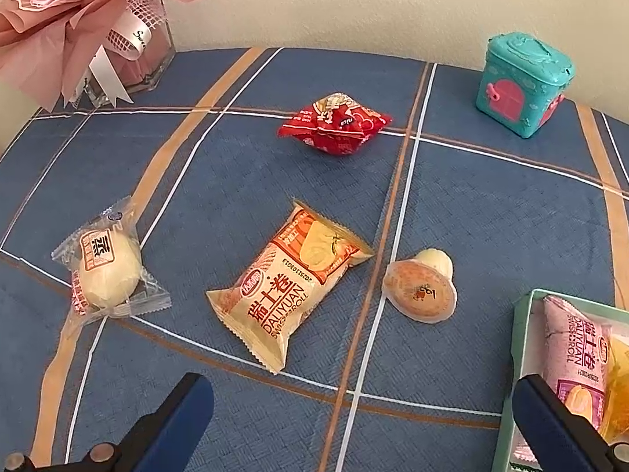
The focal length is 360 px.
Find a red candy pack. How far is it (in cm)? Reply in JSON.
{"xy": [336, 123], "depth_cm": 25.8}
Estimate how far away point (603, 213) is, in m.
0.27
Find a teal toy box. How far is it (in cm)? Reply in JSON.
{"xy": [524, 86], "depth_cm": 26.9}
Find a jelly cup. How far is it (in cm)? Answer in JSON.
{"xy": [419, 286], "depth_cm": 21.3}
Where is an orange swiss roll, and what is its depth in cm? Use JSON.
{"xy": [284, 283], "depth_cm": 20.3}
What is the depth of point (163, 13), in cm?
26.9
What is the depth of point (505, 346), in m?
0.22
